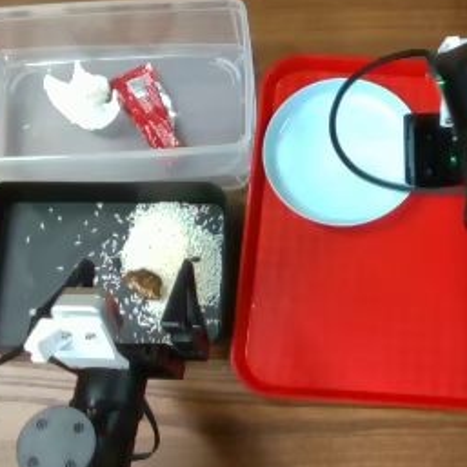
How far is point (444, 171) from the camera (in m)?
0.752
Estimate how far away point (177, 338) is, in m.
0.702
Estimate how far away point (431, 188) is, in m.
0.755
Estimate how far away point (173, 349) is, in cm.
72.7
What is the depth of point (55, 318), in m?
0.712
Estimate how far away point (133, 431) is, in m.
0.685
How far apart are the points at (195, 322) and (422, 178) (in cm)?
24.0
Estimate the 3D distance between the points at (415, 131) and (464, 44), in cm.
9.7
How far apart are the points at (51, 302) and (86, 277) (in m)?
0.047
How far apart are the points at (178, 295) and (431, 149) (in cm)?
25.7
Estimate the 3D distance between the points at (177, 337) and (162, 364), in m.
0.027
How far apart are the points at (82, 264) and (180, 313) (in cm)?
12.3
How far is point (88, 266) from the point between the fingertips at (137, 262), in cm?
4.8
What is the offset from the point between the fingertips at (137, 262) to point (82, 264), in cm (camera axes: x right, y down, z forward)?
-4.9, 0.2, -0.3
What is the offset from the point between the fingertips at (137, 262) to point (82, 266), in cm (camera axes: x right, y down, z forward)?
-4.9, 0.3, -0.3
